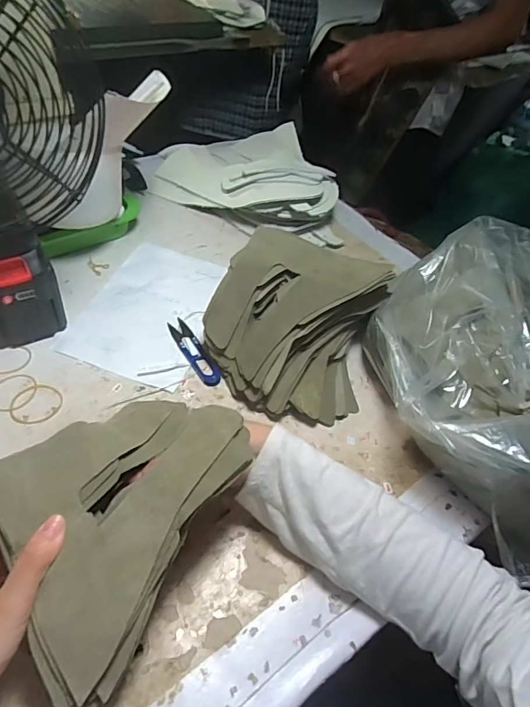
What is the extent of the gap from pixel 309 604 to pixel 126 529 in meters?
0.167

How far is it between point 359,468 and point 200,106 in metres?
1.153

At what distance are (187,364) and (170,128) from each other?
3.344ft

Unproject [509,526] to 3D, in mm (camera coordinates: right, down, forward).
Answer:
(204, 144, 387)

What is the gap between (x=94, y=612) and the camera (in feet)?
0.925

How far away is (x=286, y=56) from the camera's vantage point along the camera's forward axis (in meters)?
1.165

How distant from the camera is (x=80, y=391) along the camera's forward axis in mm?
471

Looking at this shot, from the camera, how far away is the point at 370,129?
1.204 m

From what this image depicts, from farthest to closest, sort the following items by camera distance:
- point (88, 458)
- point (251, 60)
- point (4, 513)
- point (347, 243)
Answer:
1. point (251, 60)
2. point (347, 243)
3. point (88, 458)
4. point (4, 513)

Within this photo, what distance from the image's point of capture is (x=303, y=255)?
0.487 metres

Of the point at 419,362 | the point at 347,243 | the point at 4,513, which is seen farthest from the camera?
the point at 347,243

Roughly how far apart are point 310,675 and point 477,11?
125.8 centimetres

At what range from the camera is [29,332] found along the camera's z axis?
483mm

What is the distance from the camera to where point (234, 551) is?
0.384 metres

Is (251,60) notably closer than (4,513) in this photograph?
No

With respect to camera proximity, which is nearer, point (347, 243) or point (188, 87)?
point (347, 243)

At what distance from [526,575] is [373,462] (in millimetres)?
160

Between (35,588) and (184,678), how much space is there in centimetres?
12.7

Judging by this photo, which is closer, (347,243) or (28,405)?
(28,405)

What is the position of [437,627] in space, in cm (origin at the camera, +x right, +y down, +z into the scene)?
(12.5, 19.9, 33.7)

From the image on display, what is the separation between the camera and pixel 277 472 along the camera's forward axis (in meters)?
0.363

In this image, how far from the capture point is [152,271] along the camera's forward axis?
0.601m

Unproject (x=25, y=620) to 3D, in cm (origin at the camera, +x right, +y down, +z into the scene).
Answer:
(-14.2, 15.9, 27.6)
